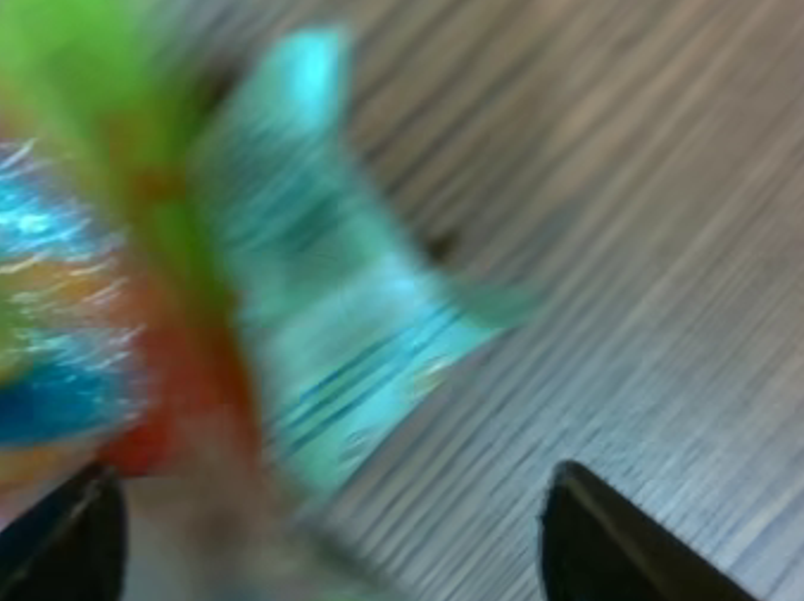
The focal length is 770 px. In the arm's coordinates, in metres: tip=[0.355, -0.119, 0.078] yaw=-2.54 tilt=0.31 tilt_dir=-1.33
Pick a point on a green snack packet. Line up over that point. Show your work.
Green snack packet: at (355, 326)
Going straight down, the gripper lands at: (292, 325)
Offset right in the image ~ 0.014 m
Offset up in the image ~ 0.000 m
Image right, in the arm's axes = (cos(yaw), sin(yaw)) = (cos(-2.54), sin(-2.54)) = (-0.824, -0.566)
Image up, in the arm's axes = (-sin(yaw), cos(yaw)) = (0.566, -0.824)
Move = offset right * image right + offset up * image up = 0.014 * (-0.824, -0.566) + 0.000 * (0.566, -0.824) = (-0.012, -0.008) m
Goal = tip + move = (0.355, -0.119) + (-0.012, -0.008) = (0.343, -0.127) m
Length of the move = sqrt((-0.012)**2 + (-0.008)**2) = 0.014 m
Lined up to begin with (within 0.02 m)? 0.014 < 0.02, so yes
